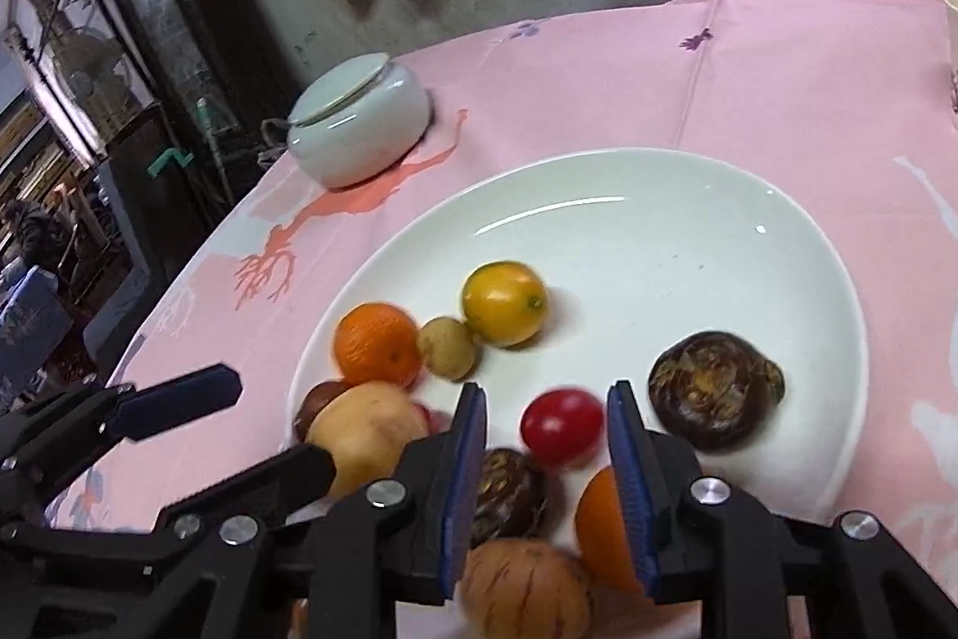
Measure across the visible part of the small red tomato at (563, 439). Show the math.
Real size ≈ 3.1 cm
Edges: (557, 388), (568, 469)
Size in the image = √((568 - 557)² + (469 - 388)²) = 82 px
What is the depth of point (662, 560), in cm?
6.4
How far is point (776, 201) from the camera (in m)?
0.207
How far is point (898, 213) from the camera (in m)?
0.209
